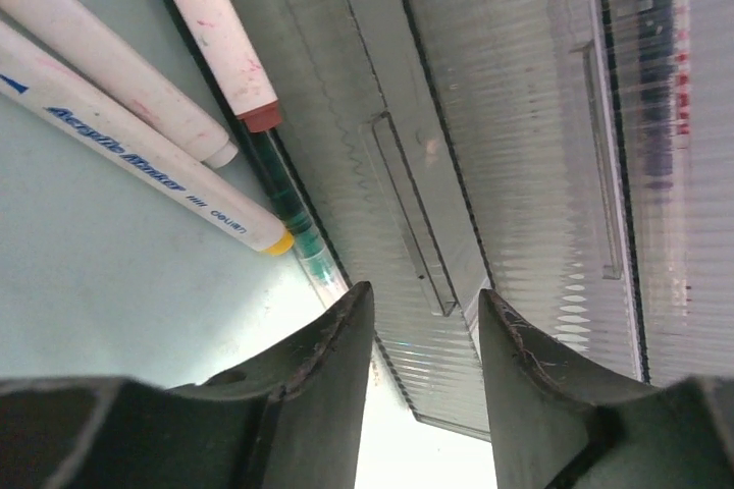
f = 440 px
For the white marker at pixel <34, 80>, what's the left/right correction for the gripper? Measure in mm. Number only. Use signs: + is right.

-82

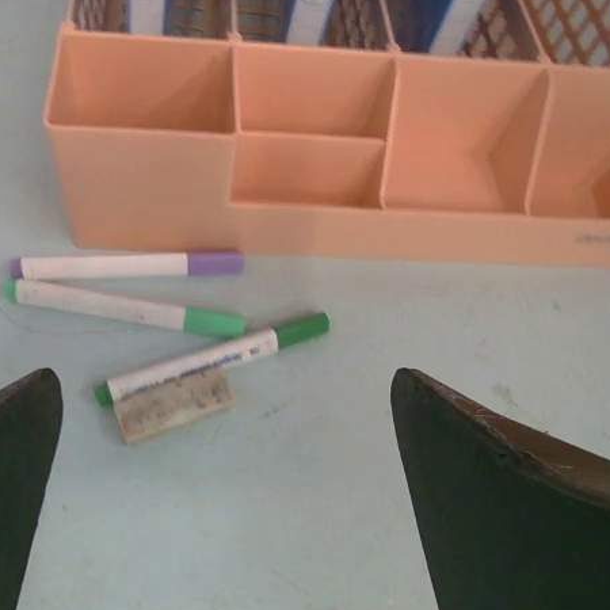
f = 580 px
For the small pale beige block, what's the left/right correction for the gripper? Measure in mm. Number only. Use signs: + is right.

-32

